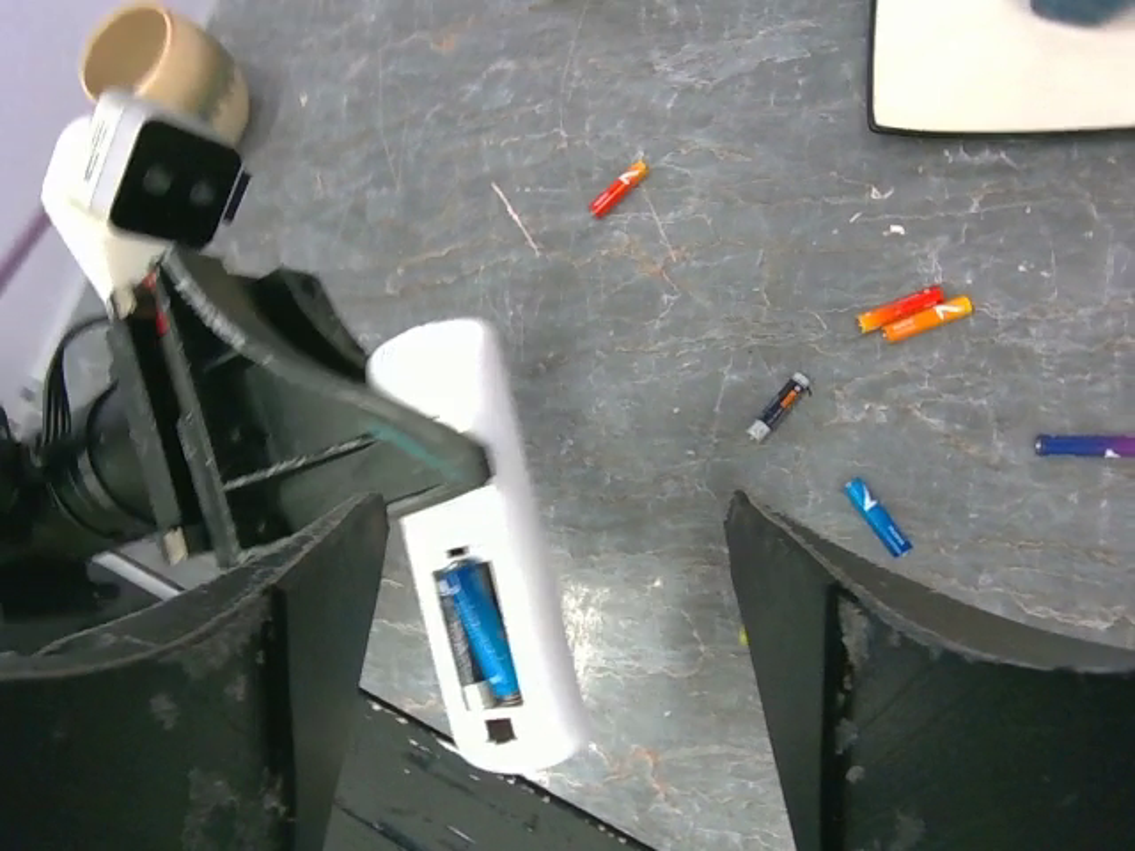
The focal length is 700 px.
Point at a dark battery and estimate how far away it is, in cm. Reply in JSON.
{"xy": [779, 405], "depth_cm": 36.8}
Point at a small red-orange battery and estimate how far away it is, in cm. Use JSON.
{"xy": [619, 187], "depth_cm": 43.0}
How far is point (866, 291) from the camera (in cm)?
37.5
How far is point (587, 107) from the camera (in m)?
0.461
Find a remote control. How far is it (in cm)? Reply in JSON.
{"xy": [529, 554], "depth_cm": 21.0}
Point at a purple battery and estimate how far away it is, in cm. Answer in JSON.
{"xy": [1084, 445], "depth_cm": 31.9}
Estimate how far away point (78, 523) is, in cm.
24.7
